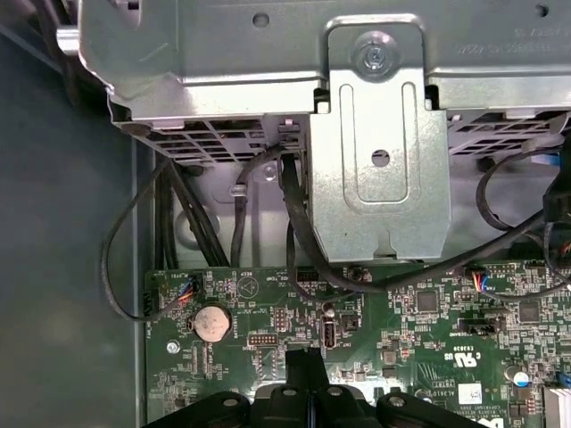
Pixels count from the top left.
Measured from the camera, the spot at pixel (196, 161) sits behind the spot at pixel (548, 114) by 69mm.
The range from the camera to the spot at pixel (504, 213) is 216mm.
The camera sees the spot at pixel (428, 139) at a depth of 124mm.
The spot at pixel (379, 324) is at a depth of 202mm.
From the viewpoint of this photo, the spot at pixel (238, 78) is 127mm away.
The estimated depth of the spot at pixel (432, 267) from the camera is 195mm.
Measured in 3D, the distance from the spot at pixel (428, 139) to the spot at pixel (238, 78) is 71mm.
